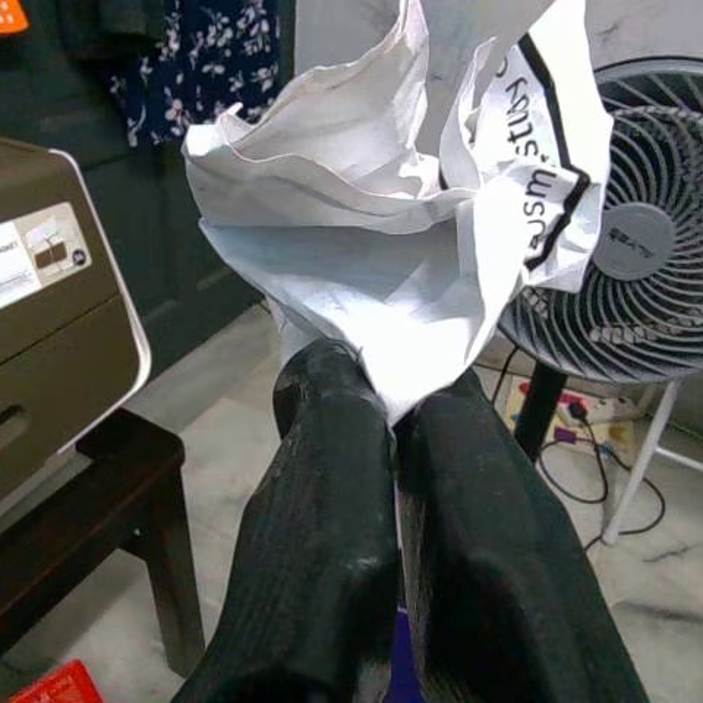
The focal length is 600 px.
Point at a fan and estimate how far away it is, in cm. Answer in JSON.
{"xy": [696, 270], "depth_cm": 46.1}
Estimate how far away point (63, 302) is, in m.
0.436
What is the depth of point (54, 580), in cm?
49.2
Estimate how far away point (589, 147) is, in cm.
11.2
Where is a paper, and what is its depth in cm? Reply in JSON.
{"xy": [377, 257], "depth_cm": 10.3}
